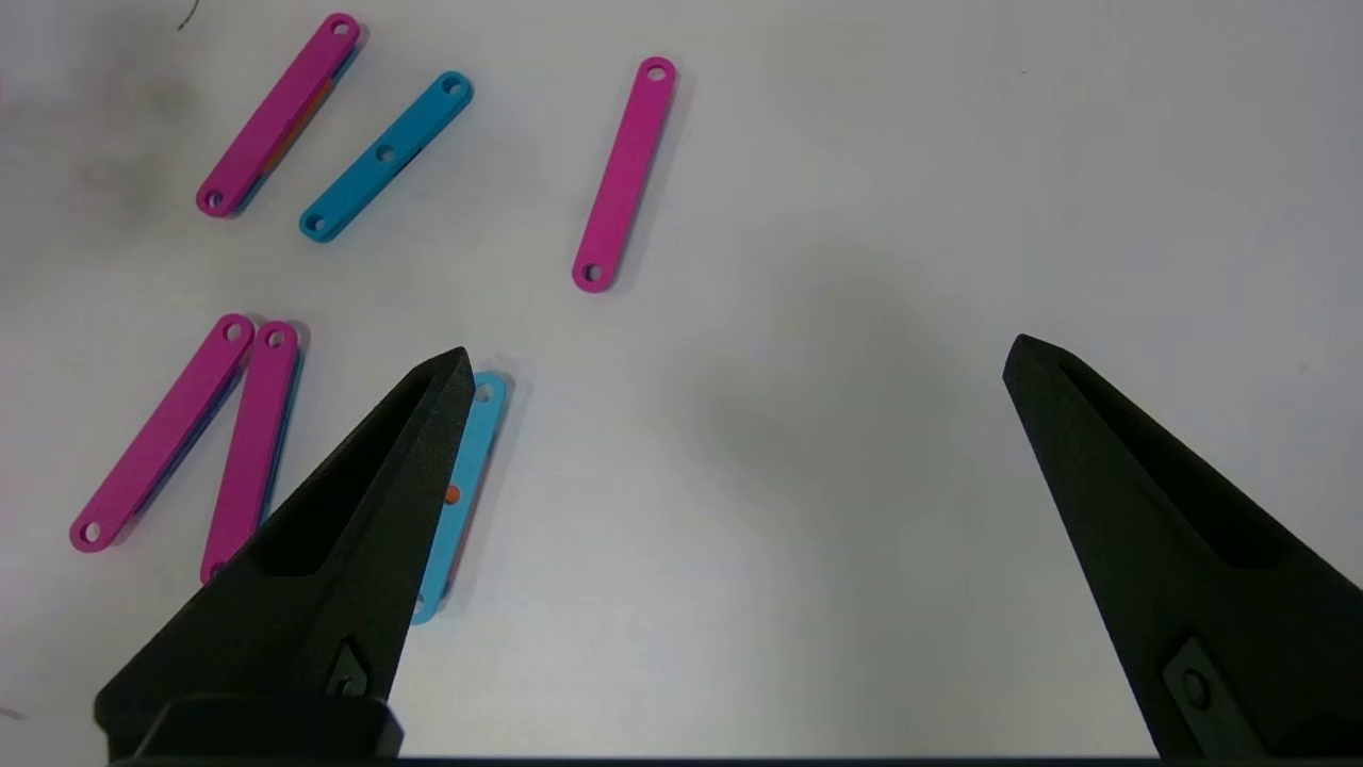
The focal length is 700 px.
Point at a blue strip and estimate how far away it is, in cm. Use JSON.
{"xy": [490, 411], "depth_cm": 32.8}
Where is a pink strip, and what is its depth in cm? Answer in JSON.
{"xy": [655, 81], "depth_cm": 35.6}
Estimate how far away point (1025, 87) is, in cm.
36.3
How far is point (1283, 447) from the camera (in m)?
0.33
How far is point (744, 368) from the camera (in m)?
0.34
